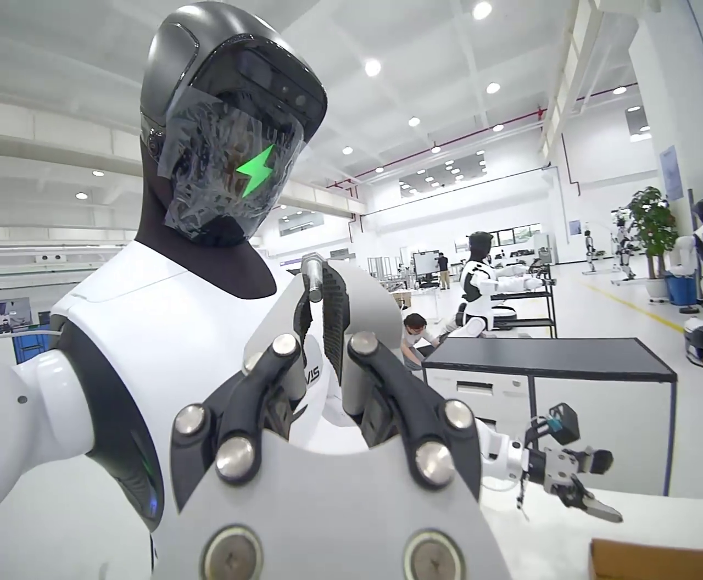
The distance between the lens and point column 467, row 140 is 5.81 m.
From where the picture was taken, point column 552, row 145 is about 4.81 m away.
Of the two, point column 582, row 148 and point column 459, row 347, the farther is point column 582, row 148.
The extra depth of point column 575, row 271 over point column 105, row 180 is 0.70 m.
